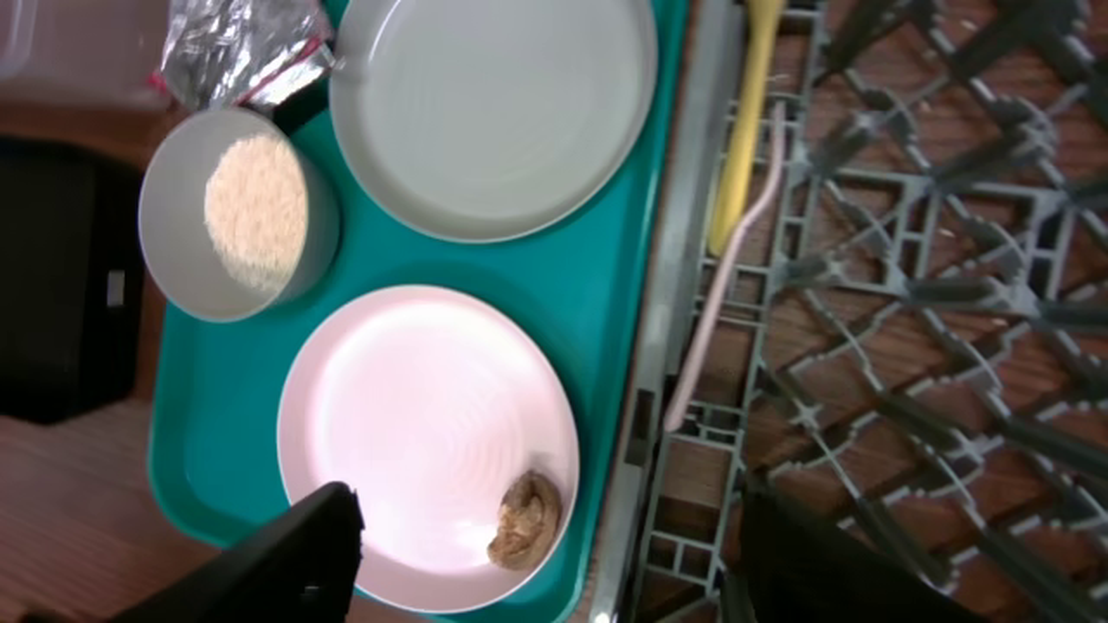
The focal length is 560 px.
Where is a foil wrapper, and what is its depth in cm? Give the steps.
Pixel: (248, 52)
Endpoints: (163, 55), (331, 55)
Apparent size = 331 − 163 = 168 px
True size ≈ 8.9 cm
Depth = focal length × true size ÷ apparent size = 560 × 8.9 ÷ 168 = 29.7 cm
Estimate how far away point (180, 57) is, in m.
0.304
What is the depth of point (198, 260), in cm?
35.3
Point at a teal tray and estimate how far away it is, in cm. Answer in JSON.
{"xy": [560, 277], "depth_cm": 31.3}
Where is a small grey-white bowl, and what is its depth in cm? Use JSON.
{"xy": [191, 276], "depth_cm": 34.3}
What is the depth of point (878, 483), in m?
0.270
